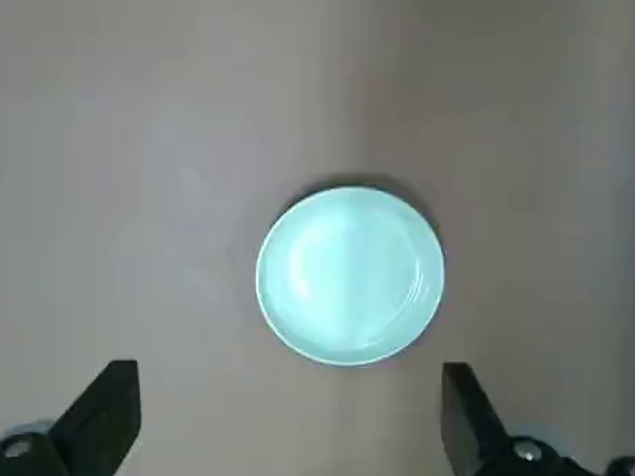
Operator: L/R offset to the green IKEA plate at (352, 267) from the tips, in centimetres? Leave out the unit. Use signs: + is right.
Robot: +3.4
Operator: tcp to the green IKEA plate at (352, 267) along the approach axis, how far
I need it in centimetres. Leave out the unit.
Robot: 42.5
